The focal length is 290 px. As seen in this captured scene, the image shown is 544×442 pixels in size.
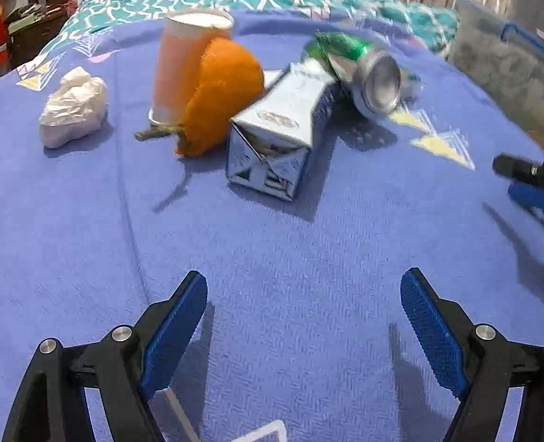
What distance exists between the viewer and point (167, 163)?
19.1 centimetres

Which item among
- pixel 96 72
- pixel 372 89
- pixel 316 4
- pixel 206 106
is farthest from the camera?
pixel 316 4

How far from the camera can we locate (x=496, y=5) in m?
0.674

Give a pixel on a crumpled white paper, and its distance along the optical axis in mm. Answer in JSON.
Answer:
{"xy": [73, 105], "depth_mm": 171}

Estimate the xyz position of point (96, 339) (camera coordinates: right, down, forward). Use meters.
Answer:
(-0.086, 0.057, 0.114)

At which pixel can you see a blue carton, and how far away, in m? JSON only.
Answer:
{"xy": [276, 138], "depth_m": 0.151}

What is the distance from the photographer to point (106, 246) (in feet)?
0.480

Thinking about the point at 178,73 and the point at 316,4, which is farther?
the point at 316,4

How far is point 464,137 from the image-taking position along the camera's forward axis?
271 mm

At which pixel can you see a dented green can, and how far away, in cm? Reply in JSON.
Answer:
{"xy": [361, 72], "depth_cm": 19.1}

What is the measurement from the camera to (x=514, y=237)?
18.4 cm

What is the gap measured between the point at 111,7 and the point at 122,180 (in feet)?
2.655

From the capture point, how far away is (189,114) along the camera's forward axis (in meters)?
0.170

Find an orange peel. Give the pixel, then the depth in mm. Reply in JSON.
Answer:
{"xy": [219, 101], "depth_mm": 169}

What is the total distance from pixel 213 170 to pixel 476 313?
0.640 feet

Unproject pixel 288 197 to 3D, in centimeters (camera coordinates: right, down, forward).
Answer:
(1.0, -1.4, 17.8)

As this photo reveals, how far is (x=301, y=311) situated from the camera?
0.139 metres

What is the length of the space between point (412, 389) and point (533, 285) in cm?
14.2

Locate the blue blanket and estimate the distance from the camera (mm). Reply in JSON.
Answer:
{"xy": [313, 261], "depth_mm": 158}

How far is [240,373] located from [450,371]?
0.285 feet

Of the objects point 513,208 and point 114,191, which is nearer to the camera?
point 114,191

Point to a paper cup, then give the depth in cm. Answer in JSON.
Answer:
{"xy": [182, 58], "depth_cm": 17.4}

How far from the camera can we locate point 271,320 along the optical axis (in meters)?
0.135
